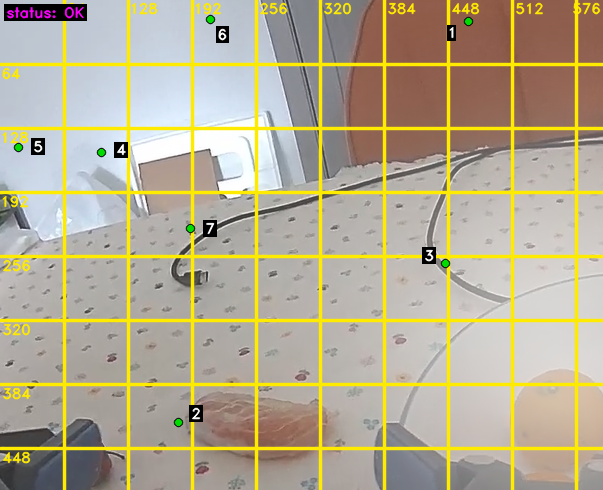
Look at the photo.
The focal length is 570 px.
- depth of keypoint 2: 279 mm
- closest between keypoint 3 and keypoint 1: keypoint 3
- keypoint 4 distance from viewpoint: 1802 mm
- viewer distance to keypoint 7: 506 mm
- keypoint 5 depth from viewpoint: 1786 mm
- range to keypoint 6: 1615 mm
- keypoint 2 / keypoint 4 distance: 1682 mm
